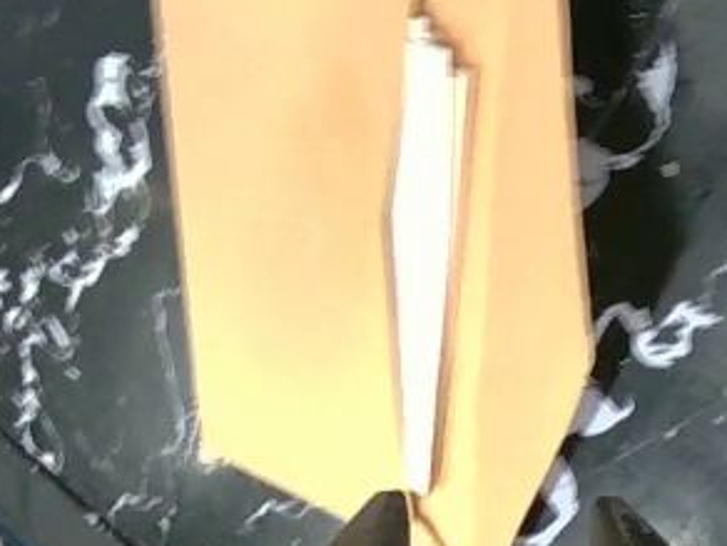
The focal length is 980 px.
1. Depth of the spot at pixel 444,415 from the viewer? (Unit: millimetres) No need to be exact. Answer in a sentence.
The camera is 277 millimeters from the spot at pixel 444,415.
2. whether the spot at pixel 309,440 is farther from the viewer than the spot at pixel 456,203
(yes/no)
Yes.
3. Which is farther out, the spot at pixel 220,277 or the spot at pixel 715,215? Tell me briefly.
Looks like the spot at pixel 220,277.
4. Can you tell how far the spot at pixel 265,437 is from the camera? (Unit: millimetres) No need to be exact. Tell me briefly.
331 millimeters from the camera.
5. What distance separates the spot at pixel 524,277 from the camera? (Unit: millimetres) No need to be exact. Tell me briefly.
Estimated at 243 millimeters.
6. In three-dimensional space, how far apart are the spot at pixel 524,277 and the spot at pixel 444,415? (Unit: millimetres) No need to be exact. Tell me briefly.
Straight line: 54 millimeters.
7. Report the point-to-point distance between the spot at pixel 456,203 and the spot at pixel 715,215. (Unit: millimetres) No need to be exact. Tell me briefly.
68 millimeters
